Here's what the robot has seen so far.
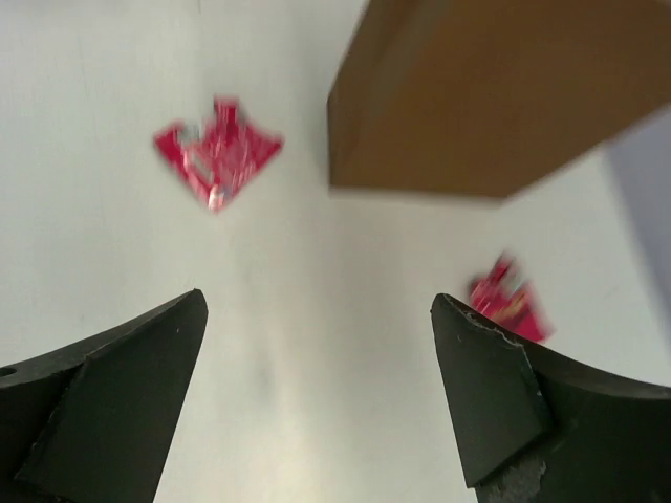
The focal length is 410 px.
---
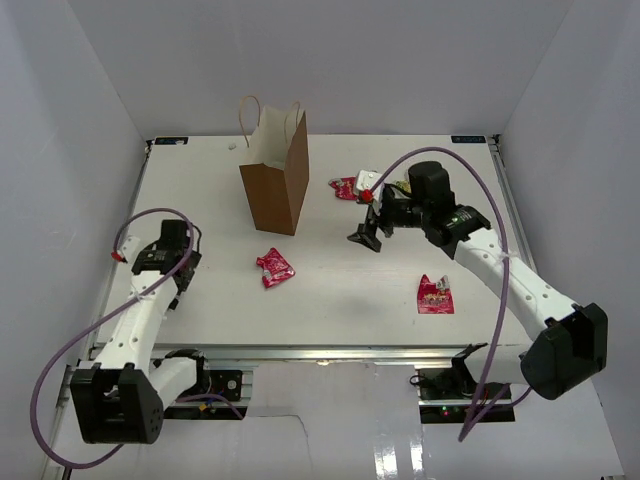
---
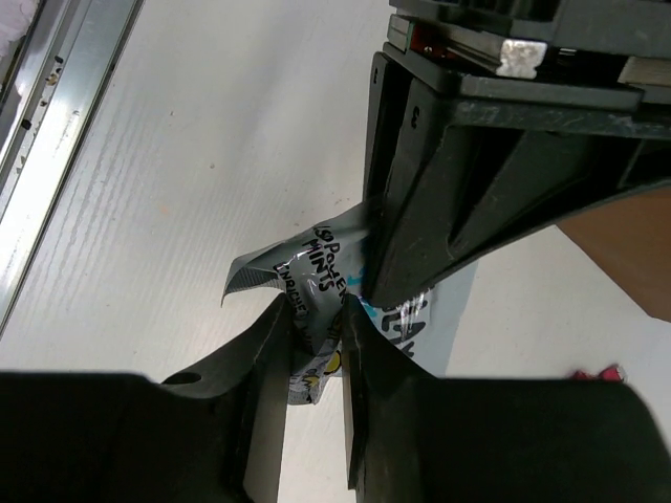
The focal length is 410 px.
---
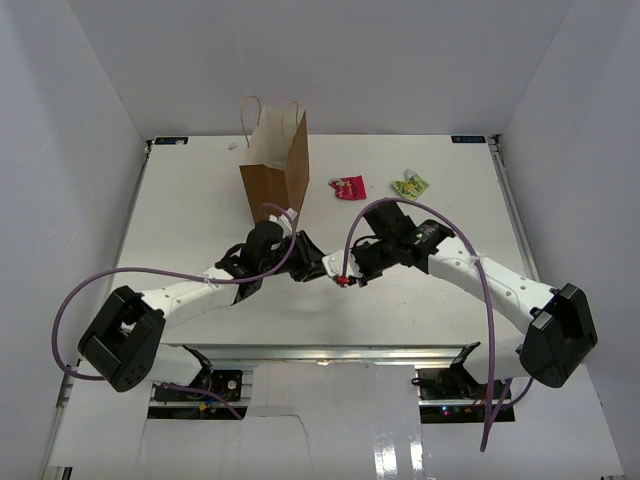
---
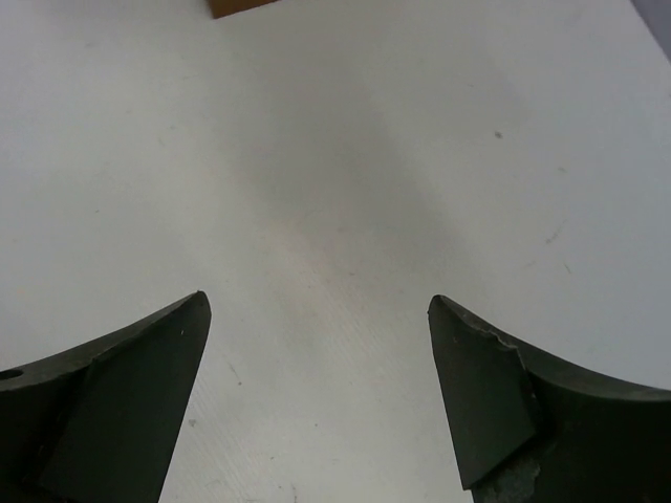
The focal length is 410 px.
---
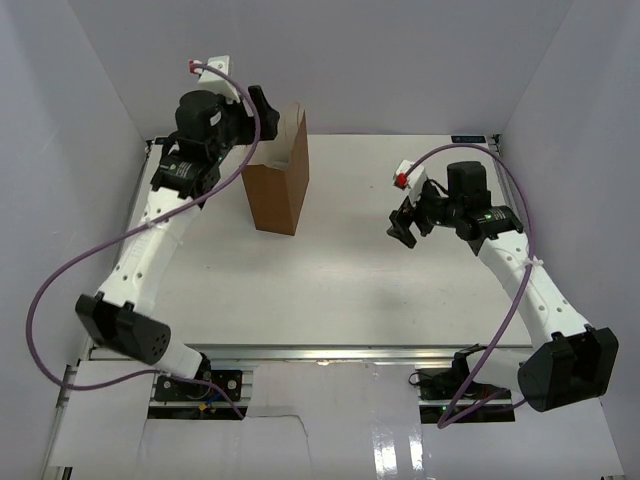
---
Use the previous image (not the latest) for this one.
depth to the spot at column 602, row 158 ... 16 inches
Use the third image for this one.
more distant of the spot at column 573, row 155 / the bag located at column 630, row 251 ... The bag located at column 630, row 251
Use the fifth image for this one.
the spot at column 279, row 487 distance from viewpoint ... 13 inches
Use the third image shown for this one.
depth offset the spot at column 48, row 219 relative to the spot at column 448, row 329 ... -4 inches
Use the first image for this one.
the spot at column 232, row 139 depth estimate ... 15 inches
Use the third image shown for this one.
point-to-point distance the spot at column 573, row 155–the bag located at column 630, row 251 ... 11 inches
